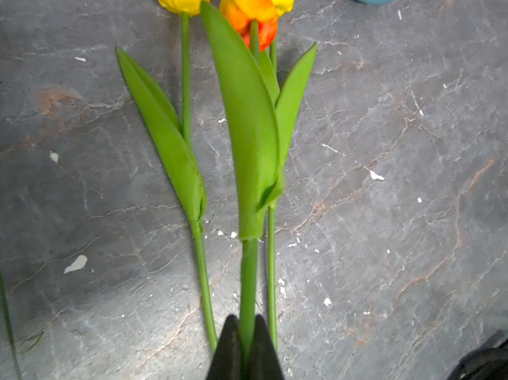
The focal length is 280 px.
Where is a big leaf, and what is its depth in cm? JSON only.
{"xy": [177, 156], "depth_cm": 16.1}
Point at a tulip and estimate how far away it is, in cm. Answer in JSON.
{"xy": [246, 4], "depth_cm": 15.5}
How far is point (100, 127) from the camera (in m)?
0.159
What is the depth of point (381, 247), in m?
0.232
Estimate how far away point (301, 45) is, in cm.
21.9
